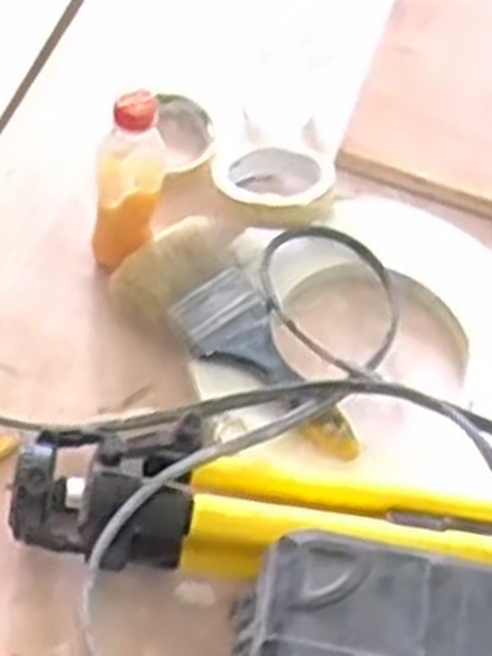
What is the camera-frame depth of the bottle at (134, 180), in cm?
86.3
